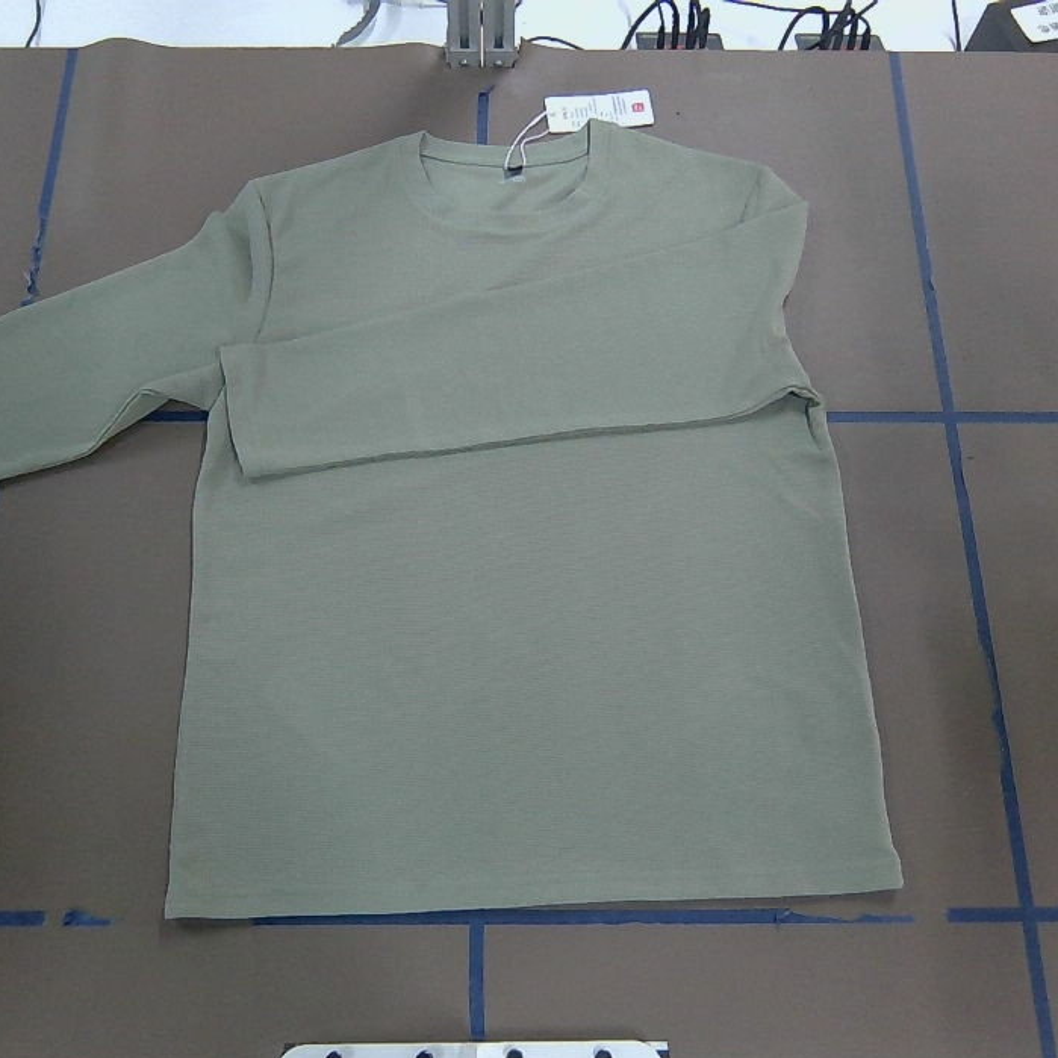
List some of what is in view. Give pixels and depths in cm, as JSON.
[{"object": "white paper hang tag", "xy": [627, 106], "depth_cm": 101.8}, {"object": "aluminium frame post", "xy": [477, 34], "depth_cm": 98.9}]
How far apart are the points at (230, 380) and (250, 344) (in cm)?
3.8
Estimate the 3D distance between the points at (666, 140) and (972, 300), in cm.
31.8
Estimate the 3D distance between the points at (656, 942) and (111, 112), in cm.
87.3
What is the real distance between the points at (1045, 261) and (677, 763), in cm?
58.3
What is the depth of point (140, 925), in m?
0.76
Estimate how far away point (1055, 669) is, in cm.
82.5
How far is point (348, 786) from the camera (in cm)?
78.8
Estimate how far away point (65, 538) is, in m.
0.86
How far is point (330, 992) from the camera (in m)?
0.74
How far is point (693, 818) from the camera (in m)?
0.78
